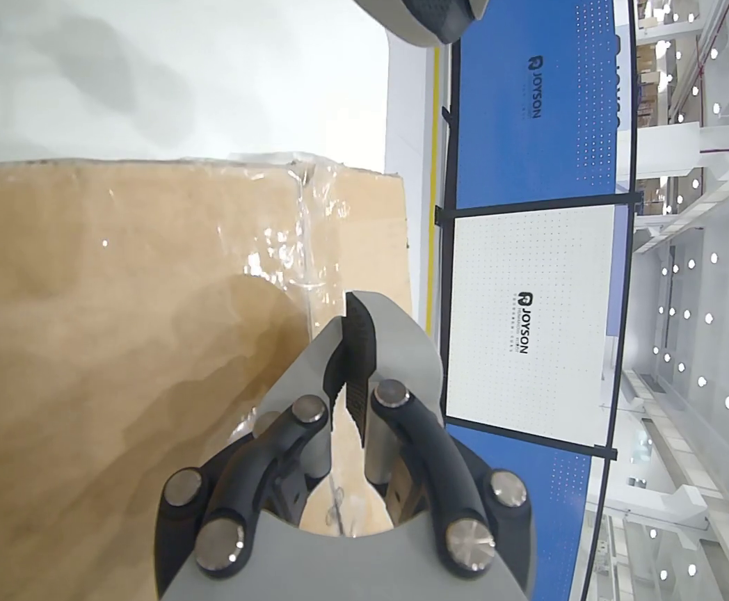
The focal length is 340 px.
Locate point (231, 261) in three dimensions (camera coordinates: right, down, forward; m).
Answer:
(-0.047, -0.012, 0.117)

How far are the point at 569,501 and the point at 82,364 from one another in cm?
272.0

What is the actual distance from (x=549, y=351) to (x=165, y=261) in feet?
7.86

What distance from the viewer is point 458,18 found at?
96mm

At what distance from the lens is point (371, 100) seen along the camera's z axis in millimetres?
491

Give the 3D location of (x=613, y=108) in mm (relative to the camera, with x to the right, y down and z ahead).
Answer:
(1431, -1094, 1880)

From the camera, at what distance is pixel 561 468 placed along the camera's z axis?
6.916ft

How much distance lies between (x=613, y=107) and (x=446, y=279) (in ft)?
4.70

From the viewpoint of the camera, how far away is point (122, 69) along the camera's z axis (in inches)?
8.72

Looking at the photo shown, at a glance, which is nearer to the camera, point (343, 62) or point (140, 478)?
point (140, 478)

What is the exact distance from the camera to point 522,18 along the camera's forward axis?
2.12 meters

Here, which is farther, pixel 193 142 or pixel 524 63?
pixel 524 63

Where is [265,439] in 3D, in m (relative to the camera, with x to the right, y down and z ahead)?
(-0.023, 0.033, 0.077)

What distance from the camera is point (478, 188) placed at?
2339 millimetres

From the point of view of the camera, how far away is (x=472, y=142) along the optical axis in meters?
2.35

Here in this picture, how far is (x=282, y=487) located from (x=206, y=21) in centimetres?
35.6

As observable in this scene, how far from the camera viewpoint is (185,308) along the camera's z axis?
0.10 meters

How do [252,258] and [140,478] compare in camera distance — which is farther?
[252,258]

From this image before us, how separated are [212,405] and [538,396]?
2.44 m

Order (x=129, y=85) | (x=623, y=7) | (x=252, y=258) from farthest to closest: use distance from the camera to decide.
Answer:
(x=623, y=7), (x=129, y=85), (x=252, y=258)

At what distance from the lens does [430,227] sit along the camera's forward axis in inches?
93.43

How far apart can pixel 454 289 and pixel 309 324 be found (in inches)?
94.63

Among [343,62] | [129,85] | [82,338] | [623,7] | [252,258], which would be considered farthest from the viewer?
[623,7]
